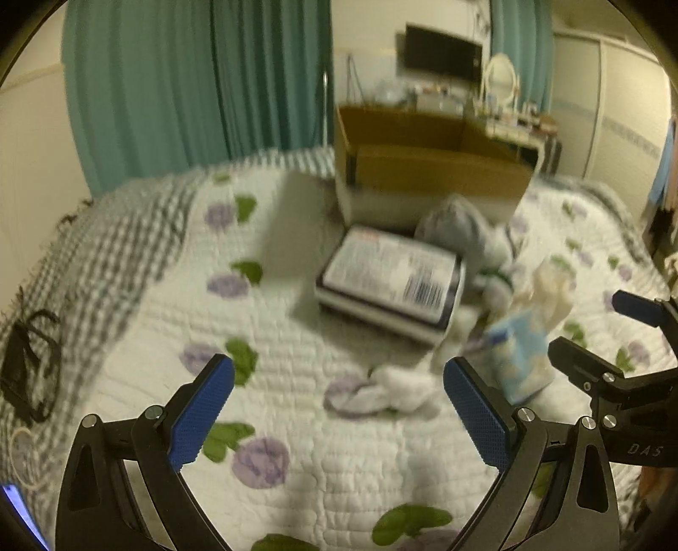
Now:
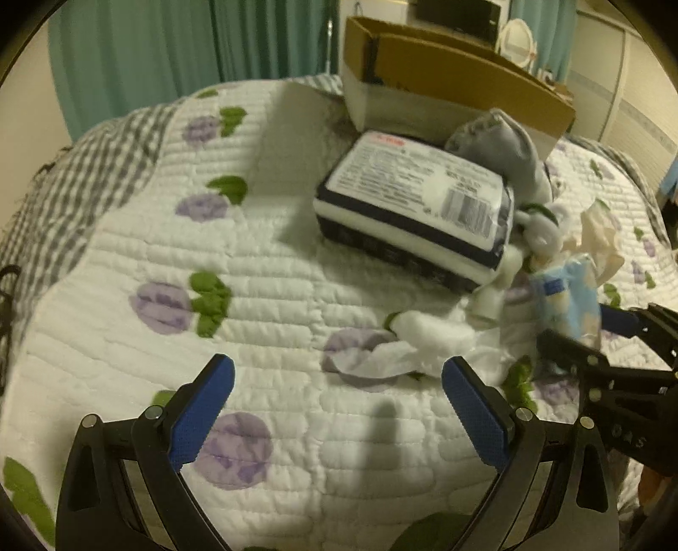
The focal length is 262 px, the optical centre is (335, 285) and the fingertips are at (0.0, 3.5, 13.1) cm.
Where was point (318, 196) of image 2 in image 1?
[317, 285]
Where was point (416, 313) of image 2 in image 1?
[389, 365]
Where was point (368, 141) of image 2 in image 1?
[352, 239]
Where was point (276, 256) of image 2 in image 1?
[288, 327]
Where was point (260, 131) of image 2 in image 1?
[269, 219]
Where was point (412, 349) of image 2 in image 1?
[385, 391]
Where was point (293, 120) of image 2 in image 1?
[295, 209]
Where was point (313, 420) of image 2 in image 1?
[318, 441]
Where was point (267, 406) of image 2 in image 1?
[285, 433]
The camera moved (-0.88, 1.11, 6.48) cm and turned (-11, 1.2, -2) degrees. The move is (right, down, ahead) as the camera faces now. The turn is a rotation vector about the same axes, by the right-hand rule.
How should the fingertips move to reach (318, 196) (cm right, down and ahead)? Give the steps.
Match in image 1: (317, 285)
Lens distortion: too large to triangulate
Estimated depth ≈ 14.4 cm
Right of the camera ≈ -1.0 cm
Down from the camera ≈ -5.1 cm
Offset = (right, down, depth) - fingertips = (-1.0, -5.1, 14.4) - (0.0, 3.5, 13.1) = (-1.0, -8.6, 1.3) cm
If I closed now, would that point be between the fingertips? no
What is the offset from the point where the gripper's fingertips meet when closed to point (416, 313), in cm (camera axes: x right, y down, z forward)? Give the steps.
Match in image 1: (389, 365)
Lens distortion: small
Without the rotation = (389, 365) rotated by (11, -1.2, 2) degrees = (379, 314)
Shift in x = 379 - 416 = -37 px
Pixels from centre = 379 - 335 = 44 px
Depth = (focal length * move right - pixels from centre * move ahead) / shift = (262 * (-0.88) - 44 * 6.48) / (-37) = (-230.56 - 285.12) / (-37) = -515.68 / (-37) = 13.9 cm
Right of the camera ≈ 4.5 cm
Down from the camera ≈ 1.5 cm
Offset = (right, down, depth) - fingertips = (4.5, 1.5, 13.9) - (0.0, 3.5, 13.1) = (4.5, -2.0, 0.8) cm
If I closed now, would that point be between the fingertips? maybe
